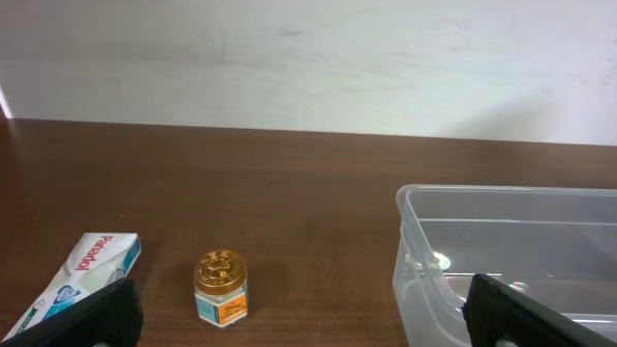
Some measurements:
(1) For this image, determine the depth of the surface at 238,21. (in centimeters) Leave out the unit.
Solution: 54.5
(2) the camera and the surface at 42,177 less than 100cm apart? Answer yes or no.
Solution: Yes
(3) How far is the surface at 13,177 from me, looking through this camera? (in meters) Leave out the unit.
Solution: 0.452
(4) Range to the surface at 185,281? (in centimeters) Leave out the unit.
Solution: 31.1
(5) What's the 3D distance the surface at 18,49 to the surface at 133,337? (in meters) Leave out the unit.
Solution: 0.708
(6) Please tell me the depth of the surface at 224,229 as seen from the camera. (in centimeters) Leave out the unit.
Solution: 37.9
